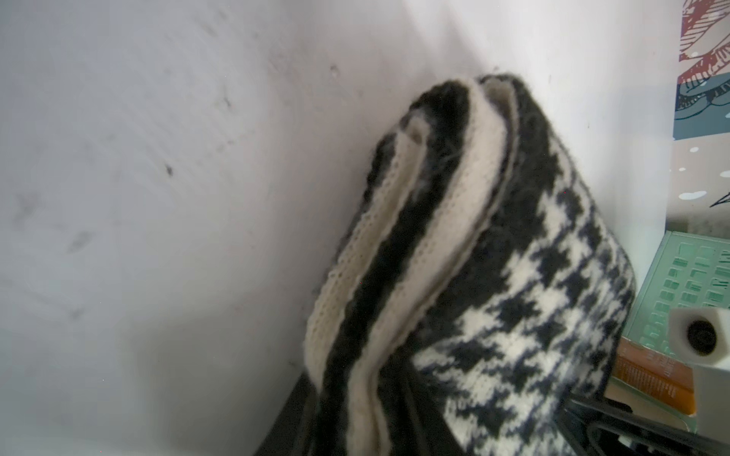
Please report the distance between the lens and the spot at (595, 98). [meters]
0.184 meters

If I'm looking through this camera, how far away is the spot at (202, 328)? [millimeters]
73 millimeters

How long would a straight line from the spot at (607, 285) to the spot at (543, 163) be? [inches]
4.1 inches

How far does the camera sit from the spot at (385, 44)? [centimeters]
8.6 centimeters

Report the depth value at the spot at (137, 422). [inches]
2.7 inches

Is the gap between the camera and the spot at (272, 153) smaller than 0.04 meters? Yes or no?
No

